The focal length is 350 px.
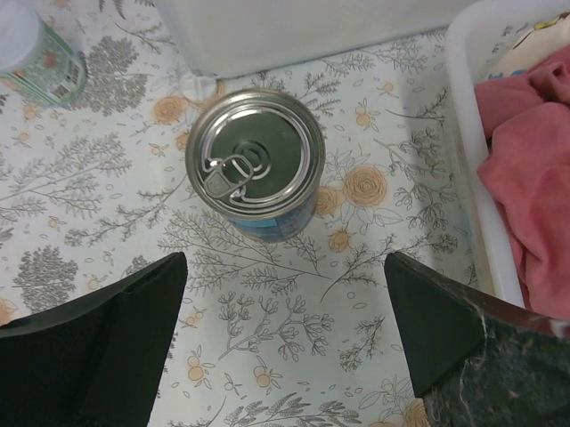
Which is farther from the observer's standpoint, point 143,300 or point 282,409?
point 282,409

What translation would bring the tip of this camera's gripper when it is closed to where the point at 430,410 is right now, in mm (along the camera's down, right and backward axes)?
(40, 44, 44)

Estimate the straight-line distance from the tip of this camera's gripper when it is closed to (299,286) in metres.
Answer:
0.160

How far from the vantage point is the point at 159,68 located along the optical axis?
35.2 cm

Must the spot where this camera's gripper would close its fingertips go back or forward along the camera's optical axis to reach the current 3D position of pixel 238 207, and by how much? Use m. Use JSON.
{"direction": "forward", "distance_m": 0.059}

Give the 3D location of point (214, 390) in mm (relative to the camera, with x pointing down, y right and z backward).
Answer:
(145, -62, -290)

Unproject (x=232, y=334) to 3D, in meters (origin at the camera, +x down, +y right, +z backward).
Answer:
(0.101, -0.048, -0.298)

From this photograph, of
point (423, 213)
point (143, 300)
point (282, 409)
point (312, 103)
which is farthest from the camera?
point (312, 103)

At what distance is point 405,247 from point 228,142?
0.598 feet

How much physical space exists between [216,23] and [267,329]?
0.251 metres

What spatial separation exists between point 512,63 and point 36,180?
0.417 m

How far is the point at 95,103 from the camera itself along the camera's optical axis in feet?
1.138

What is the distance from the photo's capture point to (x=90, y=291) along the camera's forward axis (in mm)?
311

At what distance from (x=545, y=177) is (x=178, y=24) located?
0.263 metres

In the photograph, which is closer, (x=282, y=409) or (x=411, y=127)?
(x=282, y=409)

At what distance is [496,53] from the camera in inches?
9.91

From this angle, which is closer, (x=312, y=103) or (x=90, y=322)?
(x=90, y=322)

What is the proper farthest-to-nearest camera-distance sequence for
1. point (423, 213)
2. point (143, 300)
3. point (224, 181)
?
point (423, 213) → point (224, 181) → point (143, 300)

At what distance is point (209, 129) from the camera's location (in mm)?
216

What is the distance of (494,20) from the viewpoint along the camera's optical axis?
0.765ft

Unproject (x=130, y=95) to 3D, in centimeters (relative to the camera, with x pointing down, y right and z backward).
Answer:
(-12.2, -15.8, -34.7)

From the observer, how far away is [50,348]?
0.066 meters

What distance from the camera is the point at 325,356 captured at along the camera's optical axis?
0.958 feet

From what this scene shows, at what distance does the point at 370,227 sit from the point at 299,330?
0.359 ft

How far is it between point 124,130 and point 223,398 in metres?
0.265

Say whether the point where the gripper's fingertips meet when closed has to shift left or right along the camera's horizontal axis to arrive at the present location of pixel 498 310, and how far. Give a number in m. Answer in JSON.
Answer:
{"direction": "right", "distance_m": 0.052}

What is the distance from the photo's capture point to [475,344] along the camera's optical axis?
0.259ft
